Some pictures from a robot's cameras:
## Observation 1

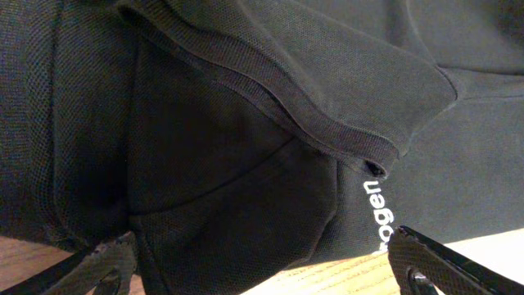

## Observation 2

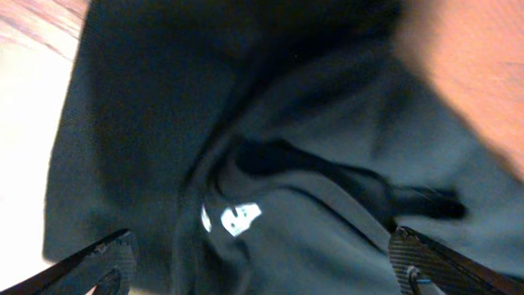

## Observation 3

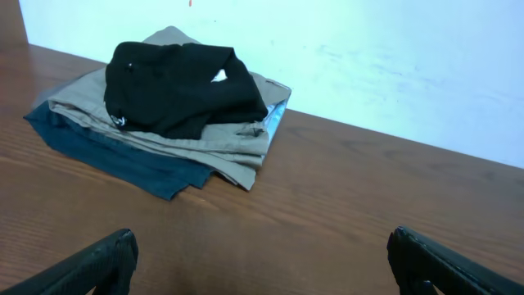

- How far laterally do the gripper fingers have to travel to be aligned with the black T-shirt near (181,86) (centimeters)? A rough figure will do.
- With respect to the gripper tips, the lateral displacement of the black T-shirt near (181,86) is 11 cm left.
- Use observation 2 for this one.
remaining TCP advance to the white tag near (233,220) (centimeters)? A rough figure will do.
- The forward offset of the white tag near (233,220) from the gripper's fingertips along the gripper's axis is 4 cm.
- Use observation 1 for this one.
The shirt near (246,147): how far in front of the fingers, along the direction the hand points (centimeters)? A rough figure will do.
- Along the tool axis, the shirt near (246,147) sits beyond the tool tip by 4 cm.
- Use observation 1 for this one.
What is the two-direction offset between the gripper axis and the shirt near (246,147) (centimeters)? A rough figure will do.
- The planar move that aligns the end effector with the shirt near (246,147) is 1 cm left and 2 cm up.
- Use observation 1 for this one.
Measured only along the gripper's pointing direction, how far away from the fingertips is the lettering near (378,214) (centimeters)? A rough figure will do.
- Looking down the gripper's axis, the fingertips are behind the lettering near (378,214) by 4 cm.
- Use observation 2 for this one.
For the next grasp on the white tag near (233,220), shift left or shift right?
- For alignment with the white tag near (233,220), the direction of travel is left.
